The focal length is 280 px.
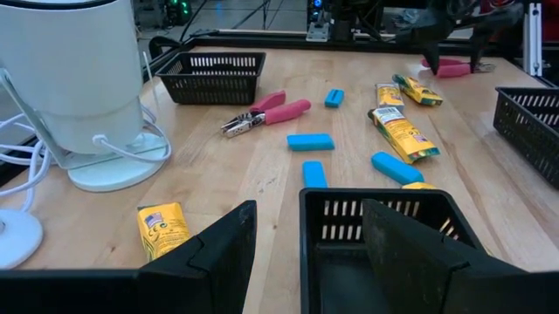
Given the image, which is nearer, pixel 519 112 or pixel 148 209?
pixel 148 209

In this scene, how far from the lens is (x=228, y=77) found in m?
0.442

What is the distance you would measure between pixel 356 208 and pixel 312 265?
2.24 inches

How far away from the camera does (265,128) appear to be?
0.405m

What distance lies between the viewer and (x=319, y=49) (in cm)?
71.2

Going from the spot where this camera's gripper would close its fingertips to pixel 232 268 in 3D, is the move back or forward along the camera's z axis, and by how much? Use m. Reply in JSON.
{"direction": "back", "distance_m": 0.036}

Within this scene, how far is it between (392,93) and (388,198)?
0.968ft

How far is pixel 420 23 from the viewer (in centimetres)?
47.0

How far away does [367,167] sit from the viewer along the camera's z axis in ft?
1.090

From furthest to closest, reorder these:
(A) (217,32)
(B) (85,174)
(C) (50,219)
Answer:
(A) (217,32), (B) (85,174), (C) (50,219)

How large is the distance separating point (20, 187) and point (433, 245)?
0.331m

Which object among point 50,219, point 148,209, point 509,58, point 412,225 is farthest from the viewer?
point 509,58

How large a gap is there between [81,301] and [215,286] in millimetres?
31

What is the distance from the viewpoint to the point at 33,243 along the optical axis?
23.8 centimetres

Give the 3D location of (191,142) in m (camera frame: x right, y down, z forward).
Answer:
(-0.120, -0.023, 0.377)

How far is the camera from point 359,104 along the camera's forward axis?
0.465 metres

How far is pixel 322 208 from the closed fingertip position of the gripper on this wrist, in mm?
120

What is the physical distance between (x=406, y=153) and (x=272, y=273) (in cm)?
20.7

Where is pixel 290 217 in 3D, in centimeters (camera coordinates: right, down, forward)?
(0.8, 5.5, 27.1)

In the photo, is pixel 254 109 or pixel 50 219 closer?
pixel 50 219

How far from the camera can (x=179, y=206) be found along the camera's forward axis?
263mm

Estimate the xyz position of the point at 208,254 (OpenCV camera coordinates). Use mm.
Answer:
(-17, 21, 64)

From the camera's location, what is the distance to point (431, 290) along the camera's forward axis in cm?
6.3

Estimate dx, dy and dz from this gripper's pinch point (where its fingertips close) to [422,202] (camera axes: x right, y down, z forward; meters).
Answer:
(0.101, 0.015, 0.113)

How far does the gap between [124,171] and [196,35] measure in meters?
0.563

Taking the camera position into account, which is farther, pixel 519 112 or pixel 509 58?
pixel 509 58

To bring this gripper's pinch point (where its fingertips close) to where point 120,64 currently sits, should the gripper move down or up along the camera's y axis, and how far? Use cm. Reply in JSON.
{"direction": "up", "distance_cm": 10.5}
